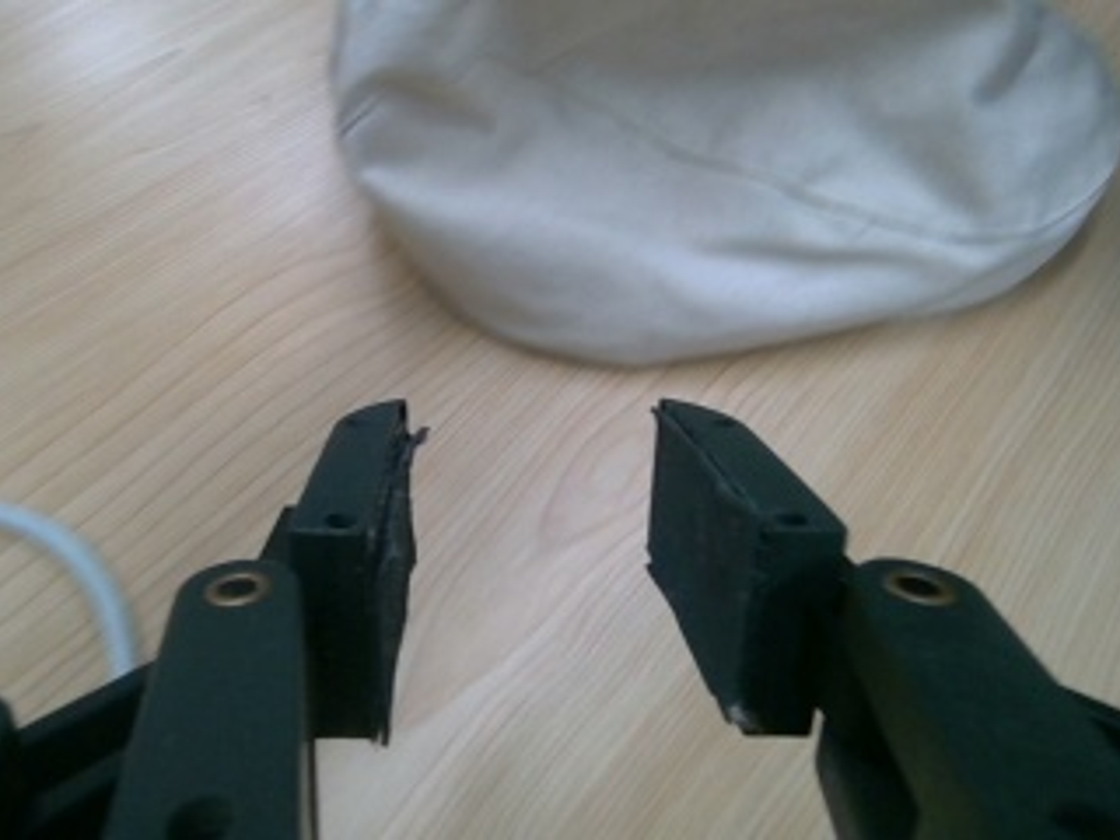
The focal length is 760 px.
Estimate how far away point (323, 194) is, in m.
0.277
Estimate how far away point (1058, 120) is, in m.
0.224
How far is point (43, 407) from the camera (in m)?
0.228
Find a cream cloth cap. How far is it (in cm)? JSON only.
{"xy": [729, 159], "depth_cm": 21.6}
